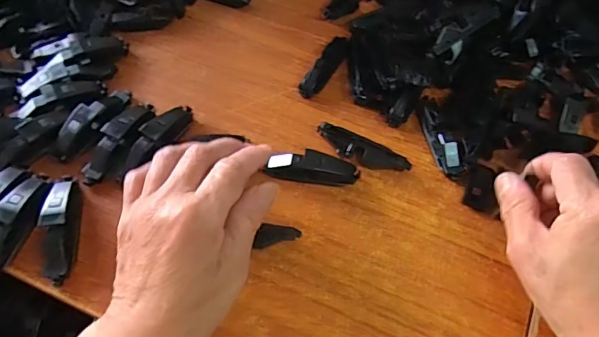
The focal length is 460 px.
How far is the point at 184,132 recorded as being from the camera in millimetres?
389

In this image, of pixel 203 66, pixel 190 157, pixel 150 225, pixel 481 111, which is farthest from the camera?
pixel 203 66

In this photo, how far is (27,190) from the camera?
350 mm

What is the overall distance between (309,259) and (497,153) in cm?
18.7

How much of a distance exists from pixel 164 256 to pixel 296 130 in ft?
0.579

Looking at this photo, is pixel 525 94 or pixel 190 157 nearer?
pixel 190 157

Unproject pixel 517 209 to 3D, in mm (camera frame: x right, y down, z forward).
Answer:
(147, 28, 305)

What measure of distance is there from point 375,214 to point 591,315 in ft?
0.513

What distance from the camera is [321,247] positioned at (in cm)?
34.7

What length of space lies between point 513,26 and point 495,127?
4.43 inches

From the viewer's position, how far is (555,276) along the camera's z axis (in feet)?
0.886

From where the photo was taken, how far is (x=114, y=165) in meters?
0.368

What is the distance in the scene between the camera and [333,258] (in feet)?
1.122

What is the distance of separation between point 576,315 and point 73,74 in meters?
0.419

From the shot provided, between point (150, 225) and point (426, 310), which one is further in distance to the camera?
point (426, 310)

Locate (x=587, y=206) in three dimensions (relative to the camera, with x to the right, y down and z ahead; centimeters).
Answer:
(16.7, 2.2, 26.2)

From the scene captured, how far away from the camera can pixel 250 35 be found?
45.7 centimetres

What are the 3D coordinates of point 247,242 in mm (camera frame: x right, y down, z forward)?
(-33, 47, 293)

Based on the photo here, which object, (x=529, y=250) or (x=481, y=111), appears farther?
(x=481, y=111)

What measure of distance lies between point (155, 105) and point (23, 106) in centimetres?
10.6

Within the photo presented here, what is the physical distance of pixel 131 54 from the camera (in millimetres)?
439

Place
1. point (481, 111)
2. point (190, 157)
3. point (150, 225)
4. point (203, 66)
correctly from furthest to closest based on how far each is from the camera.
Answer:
point (203, 66), point (481, 111), point (190, 157), point (150, 225)

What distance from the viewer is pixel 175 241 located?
261 mm
